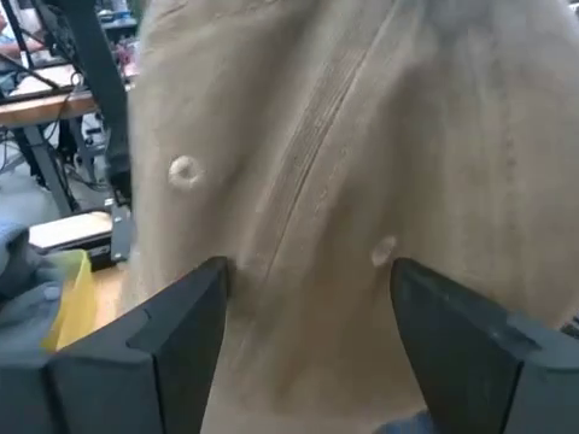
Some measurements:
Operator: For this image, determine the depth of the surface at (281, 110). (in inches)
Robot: The surface at (281, 110) sits about 4.0in away.
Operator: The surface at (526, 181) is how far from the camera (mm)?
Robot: It's about 101mm away.
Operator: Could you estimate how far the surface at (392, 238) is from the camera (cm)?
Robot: I'd say 11.0cm.
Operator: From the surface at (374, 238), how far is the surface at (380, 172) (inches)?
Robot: That's roughly 0.7in.
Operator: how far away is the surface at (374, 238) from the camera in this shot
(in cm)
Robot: About 10.9cm.
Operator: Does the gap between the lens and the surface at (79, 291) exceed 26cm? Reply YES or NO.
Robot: YES
